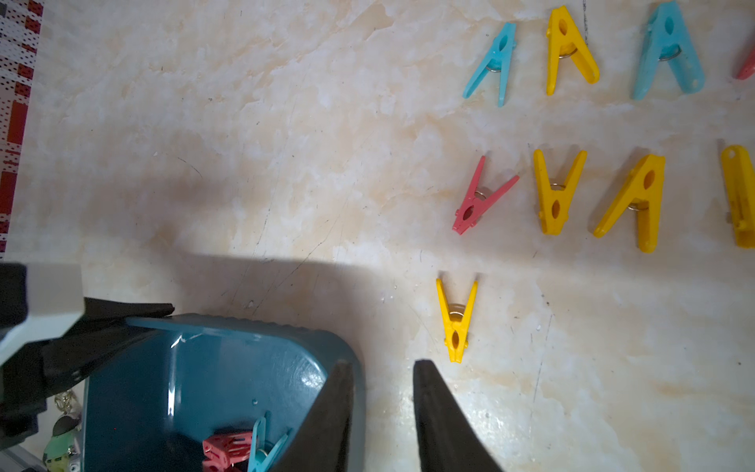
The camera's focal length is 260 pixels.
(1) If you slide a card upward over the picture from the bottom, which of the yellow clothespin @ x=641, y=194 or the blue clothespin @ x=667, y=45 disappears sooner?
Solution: the yellow clothespin
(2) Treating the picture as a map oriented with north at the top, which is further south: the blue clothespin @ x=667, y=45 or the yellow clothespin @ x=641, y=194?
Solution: the yellow clothespin
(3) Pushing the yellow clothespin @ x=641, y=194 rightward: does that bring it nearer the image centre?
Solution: no
